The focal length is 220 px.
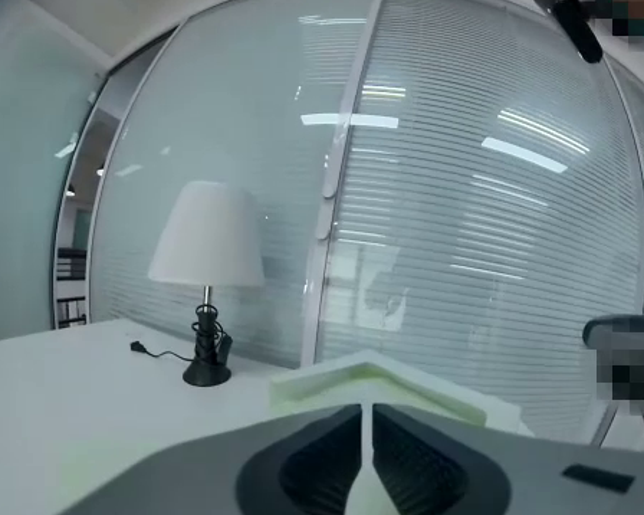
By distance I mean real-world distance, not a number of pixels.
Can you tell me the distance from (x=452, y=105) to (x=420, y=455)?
24.23 inches

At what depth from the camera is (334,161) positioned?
0.486 meters

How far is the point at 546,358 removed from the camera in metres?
0.291

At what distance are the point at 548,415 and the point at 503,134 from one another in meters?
0.701

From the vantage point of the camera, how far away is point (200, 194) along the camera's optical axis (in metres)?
0.324

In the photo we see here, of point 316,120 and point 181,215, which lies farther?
point 316,120

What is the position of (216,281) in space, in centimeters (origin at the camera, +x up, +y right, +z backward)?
(-3.0, -15.0, -30.2)

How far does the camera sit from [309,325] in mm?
444

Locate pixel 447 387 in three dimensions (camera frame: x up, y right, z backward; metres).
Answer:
(-0.183, 0.175, -0.236)

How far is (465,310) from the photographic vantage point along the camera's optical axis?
370 mm

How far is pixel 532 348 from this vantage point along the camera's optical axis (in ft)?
1.011

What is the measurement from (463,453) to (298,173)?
539 millimetres

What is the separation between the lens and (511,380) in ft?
1.028

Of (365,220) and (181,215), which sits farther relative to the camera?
(365,220)

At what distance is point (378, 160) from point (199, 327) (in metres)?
0.481

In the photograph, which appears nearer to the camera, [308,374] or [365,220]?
[308,374]

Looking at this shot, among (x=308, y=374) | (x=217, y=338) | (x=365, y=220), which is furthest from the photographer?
(x=365, y=220)

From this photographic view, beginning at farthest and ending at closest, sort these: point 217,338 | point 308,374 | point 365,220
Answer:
point 365,220 > point 217,338 > point 308,374

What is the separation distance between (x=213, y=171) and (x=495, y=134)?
69.0 cm

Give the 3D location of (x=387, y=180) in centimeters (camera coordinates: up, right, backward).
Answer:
(16.9, 13.4, -45.0)

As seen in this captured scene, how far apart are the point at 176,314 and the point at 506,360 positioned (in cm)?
81.8

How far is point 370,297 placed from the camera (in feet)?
1.410

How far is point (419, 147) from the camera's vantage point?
431 millimetres
